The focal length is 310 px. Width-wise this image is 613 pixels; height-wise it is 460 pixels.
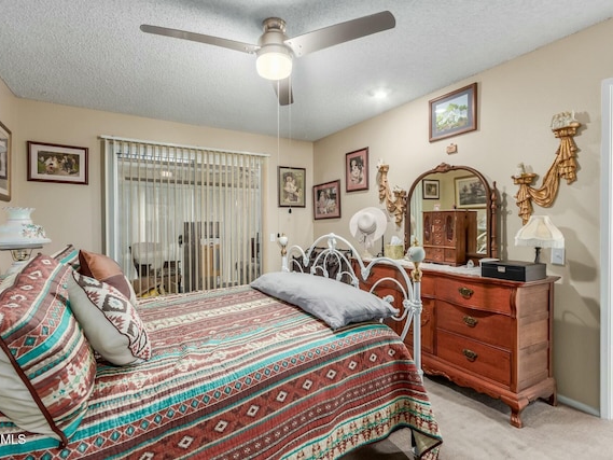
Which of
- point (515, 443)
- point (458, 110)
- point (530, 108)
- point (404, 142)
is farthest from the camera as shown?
point (404, 142)

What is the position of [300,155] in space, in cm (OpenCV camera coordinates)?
(-11, -114, 473)

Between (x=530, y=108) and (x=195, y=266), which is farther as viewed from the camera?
(x=195, y=266)

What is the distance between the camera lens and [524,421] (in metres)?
2.09

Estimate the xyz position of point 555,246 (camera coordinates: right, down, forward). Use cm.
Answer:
(164, 11, 211)

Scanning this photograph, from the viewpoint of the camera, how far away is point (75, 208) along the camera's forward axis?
329 cm

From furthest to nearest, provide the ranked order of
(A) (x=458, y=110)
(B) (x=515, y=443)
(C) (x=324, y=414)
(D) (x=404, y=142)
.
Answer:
(D) (x=404, y=142) > (A) (x=458, y=110) > (B) (x=515, y=443) > (C) (x=324, y=414)

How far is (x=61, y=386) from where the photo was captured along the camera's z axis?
860mm

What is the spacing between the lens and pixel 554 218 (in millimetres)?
2325

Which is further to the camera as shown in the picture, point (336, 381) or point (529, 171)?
point (529, 171)

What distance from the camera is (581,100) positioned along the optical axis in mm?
2191

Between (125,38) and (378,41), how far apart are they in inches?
68.8

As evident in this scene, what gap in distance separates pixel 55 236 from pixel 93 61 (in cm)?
192

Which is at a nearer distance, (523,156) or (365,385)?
(365,385)

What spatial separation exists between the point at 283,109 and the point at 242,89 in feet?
2.09

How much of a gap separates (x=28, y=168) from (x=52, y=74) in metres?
1.11

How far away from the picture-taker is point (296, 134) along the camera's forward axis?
4.41 meters

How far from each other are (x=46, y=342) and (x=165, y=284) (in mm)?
2982

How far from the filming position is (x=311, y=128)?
13.7ft

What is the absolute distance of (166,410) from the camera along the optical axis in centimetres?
101

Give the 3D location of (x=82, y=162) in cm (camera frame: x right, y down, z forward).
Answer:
(-246, -75, 329)

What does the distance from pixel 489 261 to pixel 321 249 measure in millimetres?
2309

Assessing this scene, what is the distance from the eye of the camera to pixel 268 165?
14.5 feet
